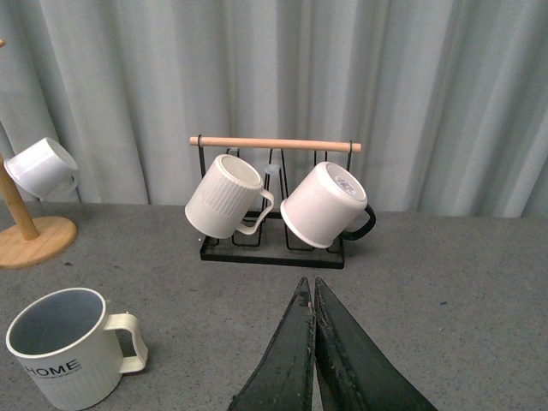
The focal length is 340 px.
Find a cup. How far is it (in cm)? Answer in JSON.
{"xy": [62, 338], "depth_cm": 35.3}
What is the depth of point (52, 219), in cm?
62.3
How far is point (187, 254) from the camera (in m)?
0.554
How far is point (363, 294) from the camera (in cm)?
47.9
